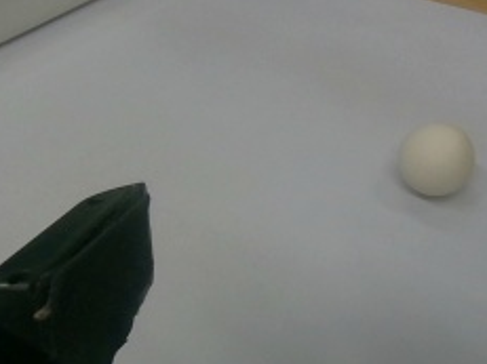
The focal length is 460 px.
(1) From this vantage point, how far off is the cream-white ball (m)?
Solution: I'd estimate 0.237 m.
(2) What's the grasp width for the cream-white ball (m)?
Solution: Close to 0.037 m.
